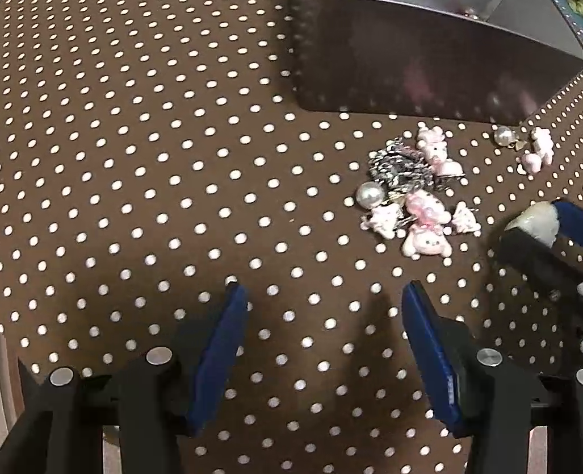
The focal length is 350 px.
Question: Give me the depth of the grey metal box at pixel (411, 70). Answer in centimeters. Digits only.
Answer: 13.1

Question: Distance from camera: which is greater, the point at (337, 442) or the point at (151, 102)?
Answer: point at (151, 102)

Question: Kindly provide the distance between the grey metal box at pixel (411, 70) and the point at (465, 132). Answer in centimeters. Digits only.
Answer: 6.0

